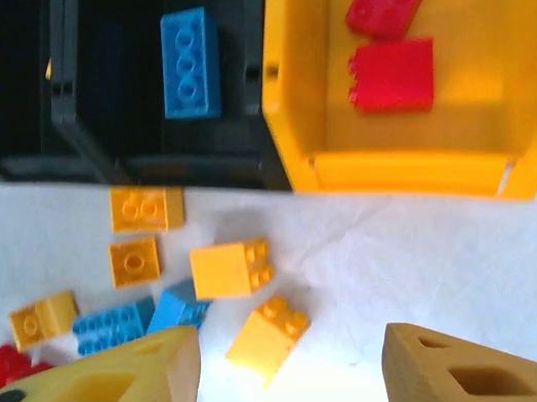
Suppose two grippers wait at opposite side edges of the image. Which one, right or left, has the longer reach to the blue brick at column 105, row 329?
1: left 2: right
2
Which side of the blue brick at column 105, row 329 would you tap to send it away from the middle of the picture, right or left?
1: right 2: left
1
